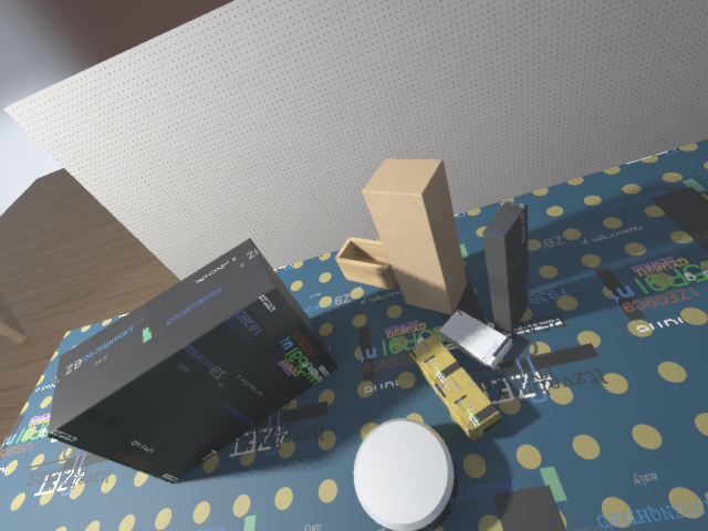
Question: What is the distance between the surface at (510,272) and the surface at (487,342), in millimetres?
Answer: About 89 millimetres

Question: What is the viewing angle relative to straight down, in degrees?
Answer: About 47°

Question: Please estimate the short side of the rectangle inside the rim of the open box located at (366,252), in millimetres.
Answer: About 32 millimetres

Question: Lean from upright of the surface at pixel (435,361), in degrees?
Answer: About 90°

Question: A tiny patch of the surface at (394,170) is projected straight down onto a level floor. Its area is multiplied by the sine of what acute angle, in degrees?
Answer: About 90°

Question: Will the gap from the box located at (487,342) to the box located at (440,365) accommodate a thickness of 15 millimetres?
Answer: Nope

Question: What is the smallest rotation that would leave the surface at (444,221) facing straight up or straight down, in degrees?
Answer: About 90°

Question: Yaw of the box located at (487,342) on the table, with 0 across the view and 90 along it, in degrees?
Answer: About 48°

